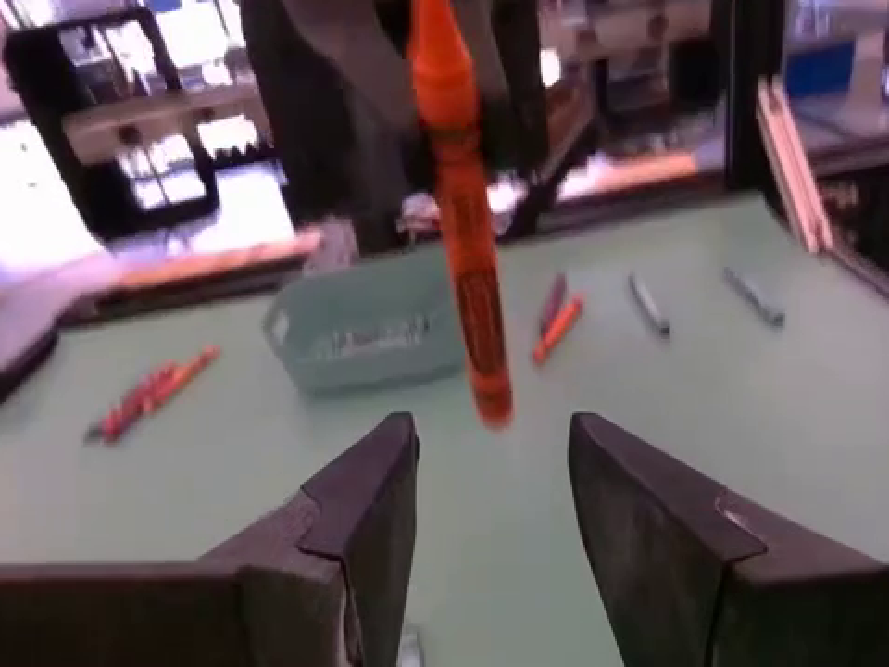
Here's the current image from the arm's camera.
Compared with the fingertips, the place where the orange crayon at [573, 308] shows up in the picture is higher.
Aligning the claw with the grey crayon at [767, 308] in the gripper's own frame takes 219 mm to the right and 66 mm down.
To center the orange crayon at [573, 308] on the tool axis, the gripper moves 95 mm to the right and 81 mm down.
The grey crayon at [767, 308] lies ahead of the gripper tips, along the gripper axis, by 303 mm.
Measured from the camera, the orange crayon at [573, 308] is 469 mm away.
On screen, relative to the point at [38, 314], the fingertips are lower.
